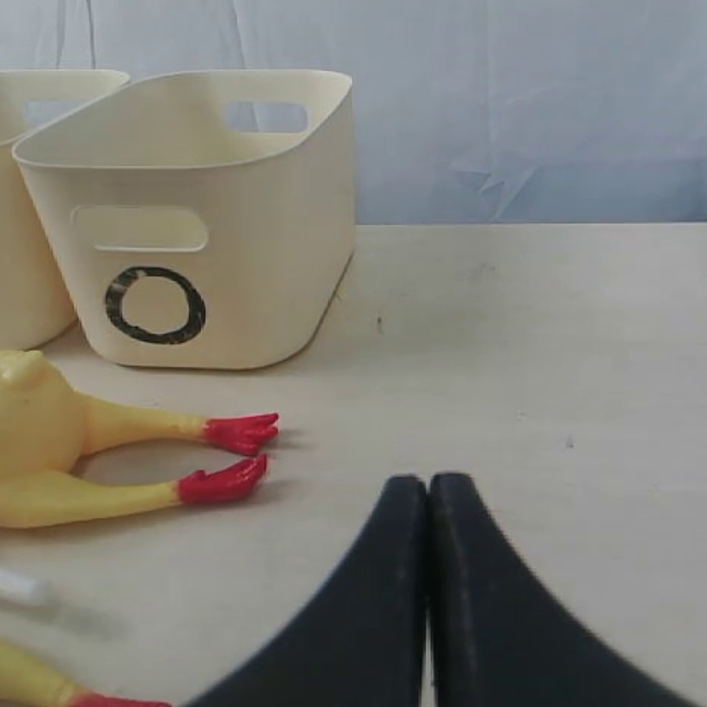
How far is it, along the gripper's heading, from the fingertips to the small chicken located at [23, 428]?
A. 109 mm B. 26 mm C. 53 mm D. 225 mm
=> D
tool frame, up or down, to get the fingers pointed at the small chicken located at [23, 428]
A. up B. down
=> B
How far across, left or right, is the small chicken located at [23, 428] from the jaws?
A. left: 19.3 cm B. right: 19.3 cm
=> A
